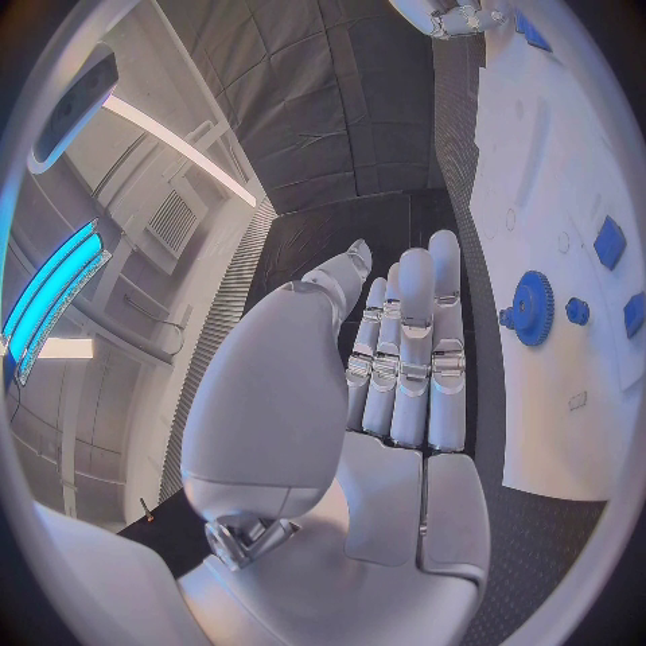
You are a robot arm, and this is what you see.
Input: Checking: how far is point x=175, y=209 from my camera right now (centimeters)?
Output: 128.2 cm
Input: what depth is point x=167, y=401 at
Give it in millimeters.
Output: 1032 mm
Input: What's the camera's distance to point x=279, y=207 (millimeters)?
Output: 1345 mm
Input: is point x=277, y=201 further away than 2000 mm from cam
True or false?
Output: False
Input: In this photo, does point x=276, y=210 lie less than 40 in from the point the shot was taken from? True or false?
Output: False
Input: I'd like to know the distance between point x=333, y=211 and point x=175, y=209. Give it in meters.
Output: 1.556 m
